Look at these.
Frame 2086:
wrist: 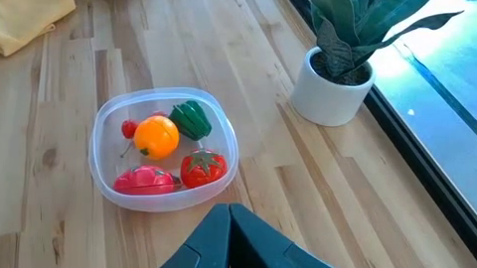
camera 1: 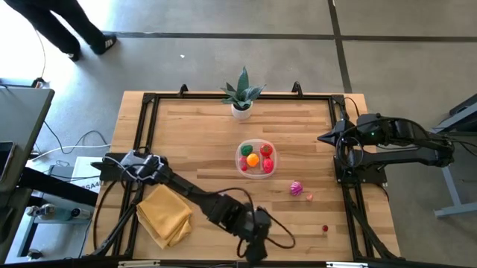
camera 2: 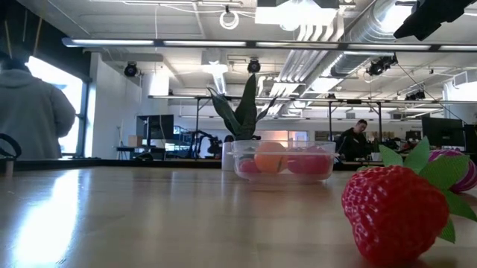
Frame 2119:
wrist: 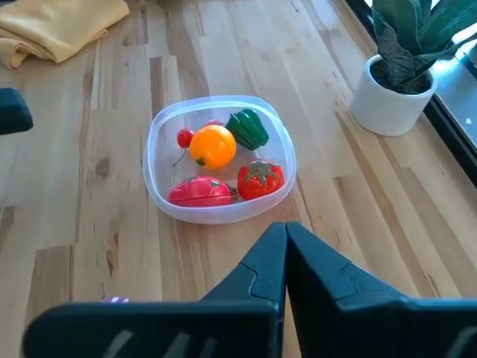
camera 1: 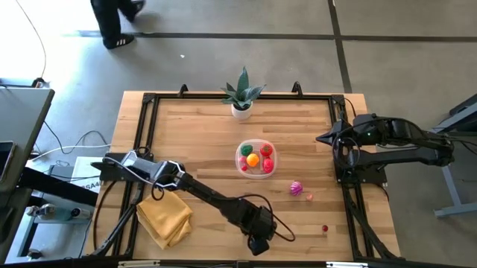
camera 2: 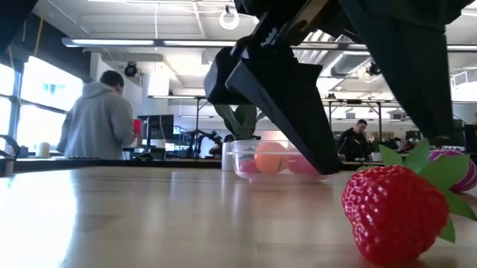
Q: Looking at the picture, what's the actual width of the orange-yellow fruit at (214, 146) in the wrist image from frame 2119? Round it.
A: 6 centimetres
